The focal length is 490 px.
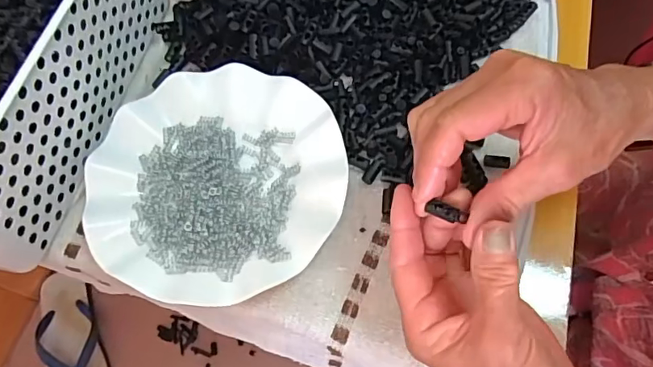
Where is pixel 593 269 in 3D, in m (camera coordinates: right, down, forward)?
(0.189, 0.061, 0.350)

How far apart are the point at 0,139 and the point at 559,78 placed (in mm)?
307

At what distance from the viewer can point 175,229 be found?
34.6 centimetres

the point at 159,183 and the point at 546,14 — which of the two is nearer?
the point at 159,183

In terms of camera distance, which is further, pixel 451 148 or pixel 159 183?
pixel 159 183

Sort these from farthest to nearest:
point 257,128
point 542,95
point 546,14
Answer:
point 546,14 > point 257,128 > point 542,95

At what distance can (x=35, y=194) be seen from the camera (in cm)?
32.5

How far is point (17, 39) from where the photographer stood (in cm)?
36.1

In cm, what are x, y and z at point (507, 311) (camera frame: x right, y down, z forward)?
(9.0, 6.4, 24.6)

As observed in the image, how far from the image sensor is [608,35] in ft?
2.98

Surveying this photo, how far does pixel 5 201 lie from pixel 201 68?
18.0 centimetres

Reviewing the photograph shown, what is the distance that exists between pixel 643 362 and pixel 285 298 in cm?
22.6

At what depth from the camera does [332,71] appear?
0.41 meters

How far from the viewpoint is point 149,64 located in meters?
0.42

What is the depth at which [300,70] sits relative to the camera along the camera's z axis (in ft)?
1.34

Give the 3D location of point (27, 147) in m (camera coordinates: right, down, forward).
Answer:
(-0.186, -0.022, 0.306)

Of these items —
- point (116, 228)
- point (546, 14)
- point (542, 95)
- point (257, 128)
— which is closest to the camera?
point (542, 95)

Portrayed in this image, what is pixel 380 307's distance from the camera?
1.087 feet

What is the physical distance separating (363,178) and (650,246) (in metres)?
0.20

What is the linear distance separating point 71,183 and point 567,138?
33.0 cm

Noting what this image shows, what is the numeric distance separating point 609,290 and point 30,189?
39.0 cm

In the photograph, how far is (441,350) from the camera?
0.875 feet

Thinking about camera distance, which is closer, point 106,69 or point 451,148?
point 451,148
